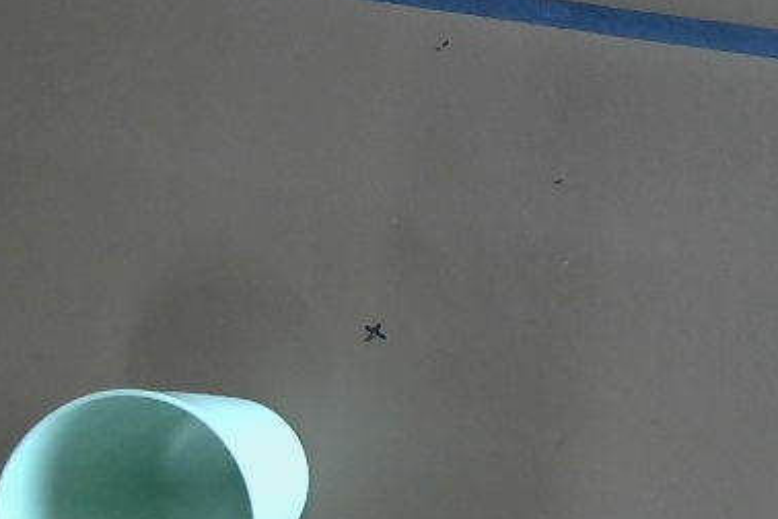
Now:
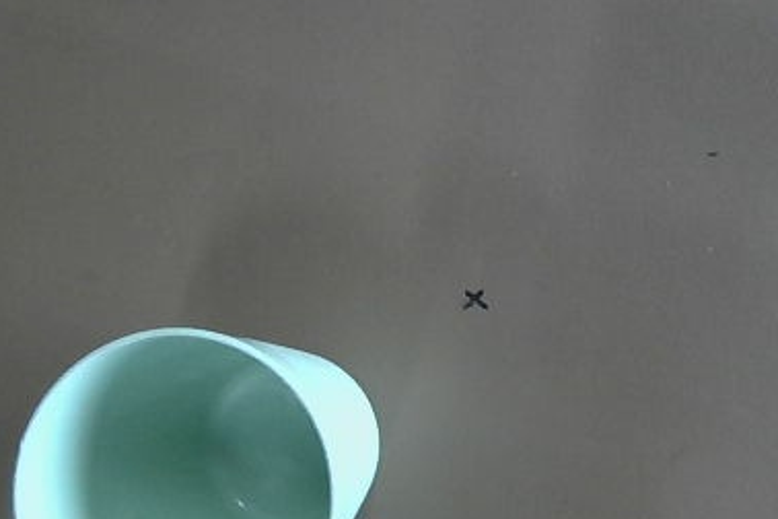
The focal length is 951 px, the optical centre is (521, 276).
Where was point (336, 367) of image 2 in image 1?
[262, 407]
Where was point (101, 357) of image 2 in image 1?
[51, 422]
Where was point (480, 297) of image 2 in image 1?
[379, 329]
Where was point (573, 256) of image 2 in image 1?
[452, 284]
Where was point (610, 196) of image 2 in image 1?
[476, 229]
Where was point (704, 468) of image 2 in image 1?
[586, 448]
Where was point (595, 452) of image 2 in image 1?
[493, 448]
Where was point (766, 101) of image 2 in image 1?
[596, 132]
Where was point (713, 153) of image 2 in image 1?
[557, 181]
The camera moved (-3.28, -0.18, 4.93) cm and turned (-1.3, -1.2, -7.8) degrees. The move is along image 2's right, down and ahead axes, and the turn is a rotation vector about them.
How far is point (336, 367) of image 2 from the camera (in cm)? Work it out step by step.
In image 1: (262, 407)
Lens distortion: small
Corrected for the turn = (262, 407) rotated by (1.3, 1.2, 7.8) degrees = (270, 350)
Disparity in x = 270 − 336 = -66 px
Pixels from centre = 270 − 521 = -251 px
Depth = (focal length × move right − pixels from centre × move ahead) ÷ disparity = (951 × (-3.28) − (-251) × 4.93) ÷ (-66) = (-3119.28 − (-1237.43)) ÷ (-66) = -1881.85 ÷ (-66) = 28.5 cm
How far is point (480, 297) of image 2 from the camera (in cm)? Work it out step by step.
In image 1: (379, 329)
Lens distortion: small
Corrected for the turn = (379, 329) rotated by (1.3, 1.2, 7.8) degrees = (395, 289)
Disparity in x = 395 − 480 = -85 px
Pixels from centre = 395 − 521 = -126 px
Depth = (focal length × move right − pixels from centre × move ahead) ÷ disparity = (951 × (-3.28) − (-126) × 4.93) ÷ (-85) = (-3119.28 − (-621.18)) ÷ (-85) = -2498.1 ÷ (-85) = 29.4 cm
